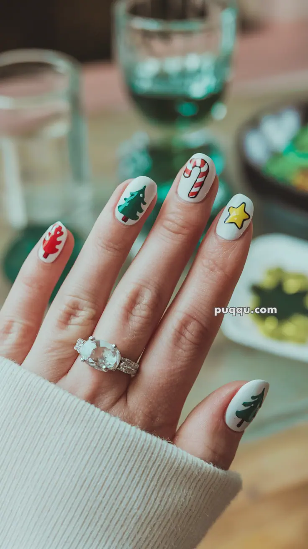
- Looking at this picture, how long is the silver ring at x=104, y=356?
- 20 millimeters.
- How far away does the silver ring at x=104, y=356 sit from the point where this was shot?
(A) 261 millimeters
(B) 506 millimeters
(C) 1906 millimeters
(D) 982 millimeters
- (A) 261 millimeters
